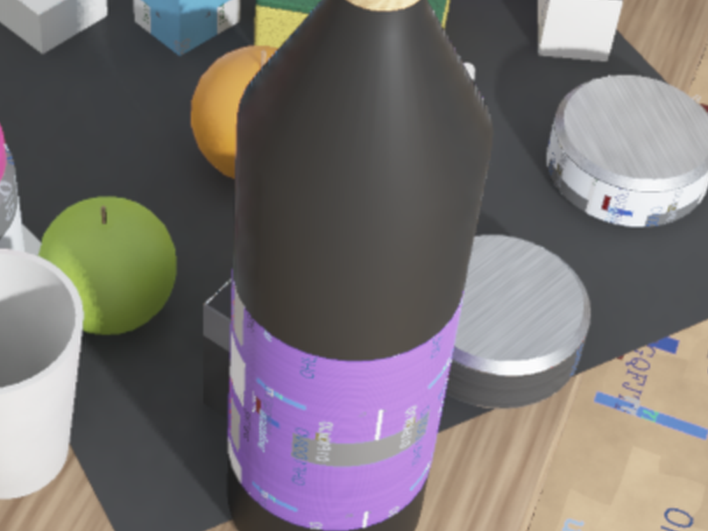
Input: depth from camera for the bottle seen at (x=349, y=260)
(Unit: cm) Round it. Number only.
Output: 55
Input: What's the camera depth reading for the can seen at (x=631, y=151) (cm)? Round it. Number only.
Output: 84
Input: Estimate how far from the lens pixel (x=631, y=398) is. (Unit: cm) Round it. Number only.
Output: 161
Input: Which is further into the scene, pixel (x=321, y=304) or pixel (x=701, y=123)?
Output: pixel (x=701, y=123)
